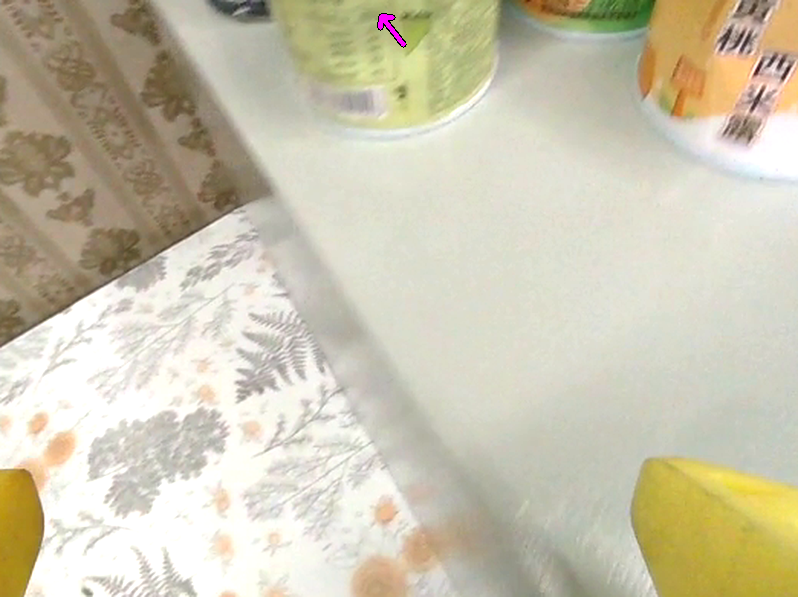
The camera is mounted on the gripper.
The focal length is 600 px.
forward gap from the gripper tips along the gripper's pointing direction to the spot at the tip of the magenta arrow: 4 inches.
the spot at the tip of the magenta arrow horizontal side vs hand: Right.
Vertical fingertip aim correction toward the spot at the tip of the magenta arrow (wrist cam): Up.
